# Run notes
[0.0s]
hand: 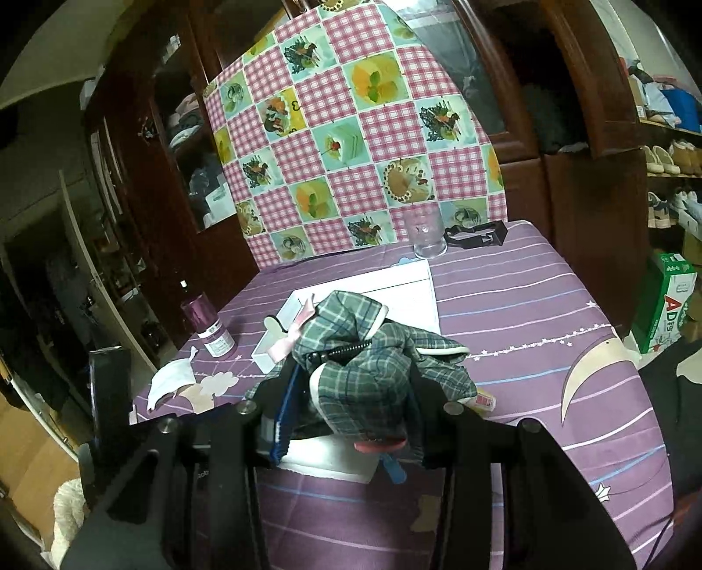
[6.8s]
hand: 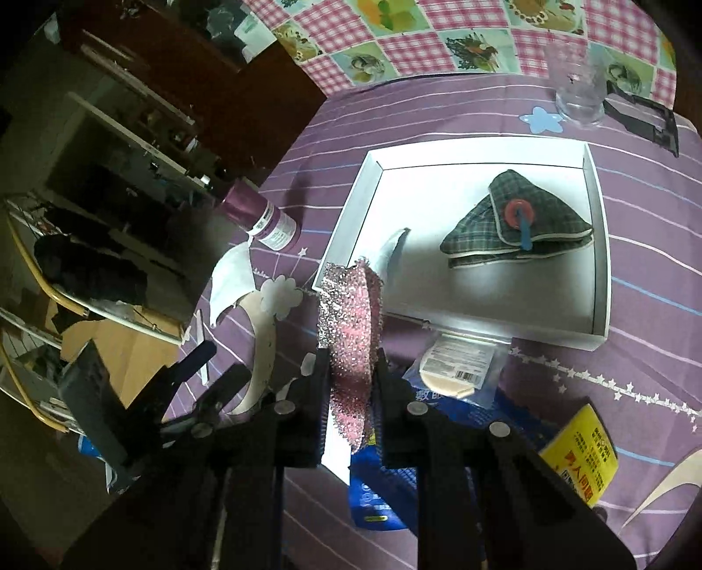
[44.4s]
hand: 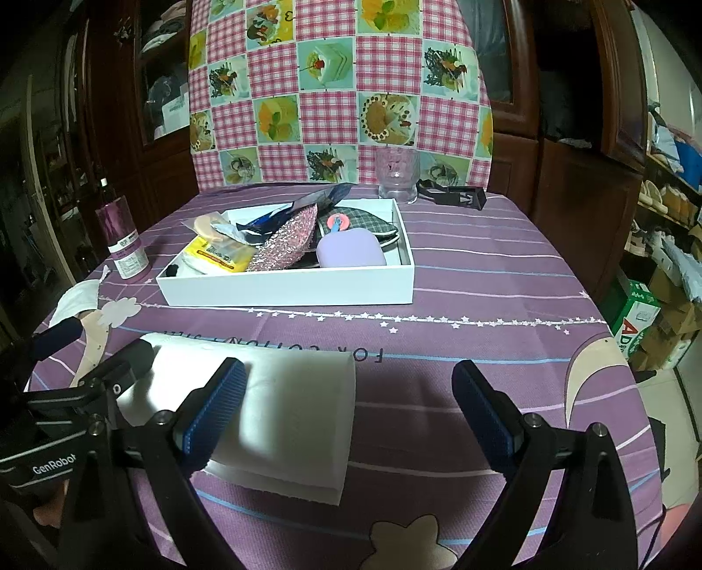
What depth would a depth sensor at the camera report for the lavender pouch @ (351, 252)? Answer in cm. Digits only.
25.3
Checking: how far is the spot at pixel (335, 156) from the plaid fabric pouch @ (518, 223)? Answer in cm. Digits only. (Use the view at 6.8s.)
35.9
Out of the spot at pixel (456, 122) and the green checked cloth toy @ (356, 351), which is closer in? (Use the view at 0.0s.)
green checked cloth toy @ (356, 351)
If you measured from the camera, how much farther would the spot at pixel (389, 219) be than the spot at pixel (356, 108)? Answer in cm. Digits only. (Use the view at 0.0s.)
17.3
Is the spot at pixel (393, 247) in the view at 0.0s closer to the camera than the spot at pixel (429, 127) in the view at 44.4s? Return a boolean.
False
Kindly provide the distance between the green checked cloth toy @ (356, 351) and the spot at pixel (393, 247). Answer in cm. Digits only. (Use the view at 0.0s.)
58.5
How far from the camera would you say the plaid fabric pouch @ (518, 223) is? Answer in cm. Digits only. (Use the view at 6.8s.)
17.0
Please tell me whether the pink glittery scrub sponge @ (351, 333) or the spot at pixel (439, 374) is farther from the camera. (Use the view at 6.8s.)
spot at pixel (439, 374)
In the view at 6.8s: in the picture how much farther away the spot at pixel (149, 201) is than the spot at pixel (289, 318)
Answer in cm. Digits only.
245.0
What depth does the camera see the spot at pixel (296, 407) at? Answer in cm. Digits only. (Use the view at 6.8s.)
7.8
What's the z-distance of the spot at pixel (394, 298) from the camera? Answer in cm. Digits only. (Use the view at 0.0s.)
45.5
